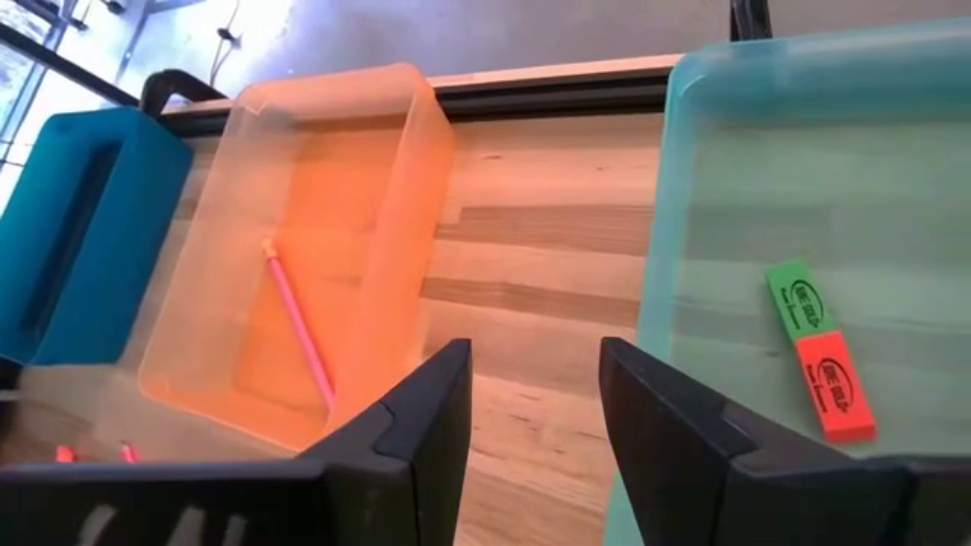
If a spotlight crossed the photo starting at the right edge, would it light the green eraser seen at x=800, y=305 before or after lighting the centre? Before.
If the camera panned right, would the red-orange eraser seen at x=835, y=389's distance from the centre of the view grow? No.
